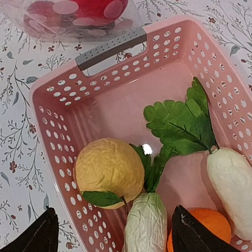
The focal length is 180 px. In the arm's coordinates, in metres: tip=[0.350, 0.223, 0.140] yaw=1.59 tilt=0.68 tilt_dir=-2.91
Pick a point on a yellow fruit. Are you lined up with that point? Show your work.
Yellow fruit: at (108, 168)
Spot straight below the gripper: (126, 195)
Offset right in the picture: about -0.013 m
Offset up in the picture: about 0.027 m
Picture right, in the arm's axes = (cos(yaw), sin(yaw)) = (cos(1.59), sin(1.59)) = (-0.019, 1.000)
Picture up, in the arm's axes = (-sin(yaw), cos(yaw)) = (-1.000, -0.019)
Move = offset right * picture right + offset up * picture up = -0.013 * (-0.019, 1.000) + 0.027 * (-1.000, -0.019) = (-0.027, -0.014) m
Goal = tip + move = (0.350, 0.223) + (-0.027, -0.014) = (0.323, 0.209) m
Length of the move = sqrt((-0.027)^2 + (-0.014)^2) = 0.030 m
Lined up (within 0.02 m)? 0.030 >= 0.02, so no
